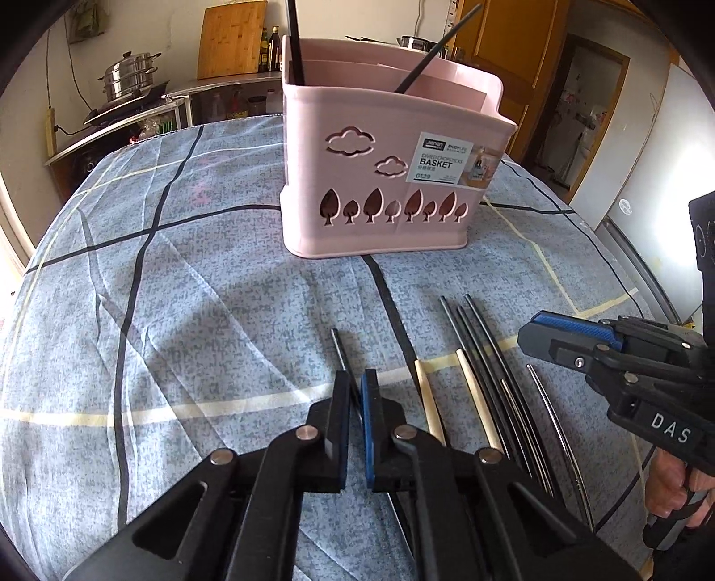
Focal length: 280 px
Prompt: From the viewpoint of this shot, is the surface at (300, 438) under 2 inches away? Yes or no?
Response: No

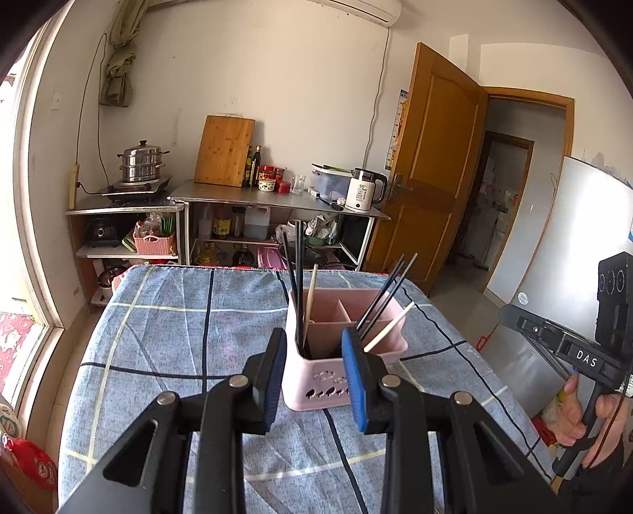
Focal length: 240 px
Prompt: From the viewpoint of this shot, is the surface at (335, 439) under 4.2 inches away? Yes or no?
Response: No

